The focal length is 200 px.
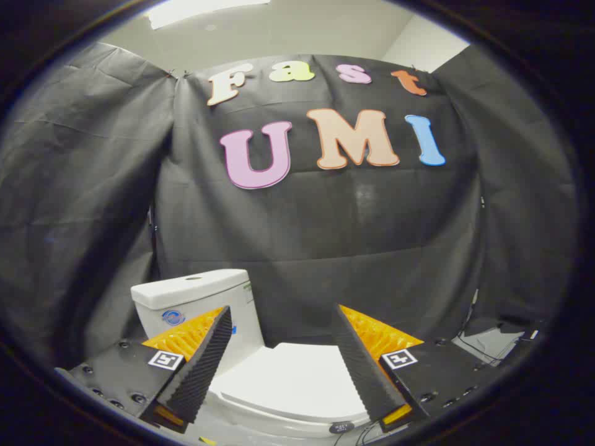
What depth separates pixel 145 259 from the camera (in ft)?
2.152

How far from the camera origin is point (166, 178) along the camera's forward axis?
783mm

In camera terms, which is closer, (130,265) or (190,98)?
(130,265)

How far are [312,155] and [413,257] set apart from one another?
2.019ft

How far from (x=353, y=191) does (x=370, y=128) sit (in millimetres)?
326

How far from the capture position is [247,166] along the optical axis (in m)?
0.786

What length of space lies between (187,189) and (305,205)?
1.744ft

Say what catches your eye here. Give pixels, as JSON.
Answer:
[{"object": "ceiling light", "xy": [195, 9]}]

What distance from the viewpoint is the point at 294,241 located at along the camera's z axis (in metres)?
0.763

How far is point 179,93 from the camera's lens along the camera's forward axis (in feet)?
2.490

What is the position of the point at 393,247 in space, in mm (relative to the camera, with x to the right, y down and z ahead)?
(377, 105, 725)

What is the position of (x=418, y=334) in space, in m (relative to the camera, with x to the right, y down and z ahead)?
(0.594, 0.601, 0.699)

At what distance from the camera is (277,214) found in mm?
770

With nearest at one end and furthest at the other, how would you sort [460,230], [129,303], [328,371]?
1. [328,371]
2. [129,303]
3. [460,230]

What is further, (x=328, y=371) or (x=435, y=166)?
(x=435, y=166)

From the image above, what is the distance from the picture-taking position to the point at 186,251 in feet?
2.629

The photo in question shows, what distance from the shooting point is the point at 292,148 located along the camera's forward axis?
2.497 ft

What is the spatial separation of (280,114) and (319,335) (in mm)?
1100
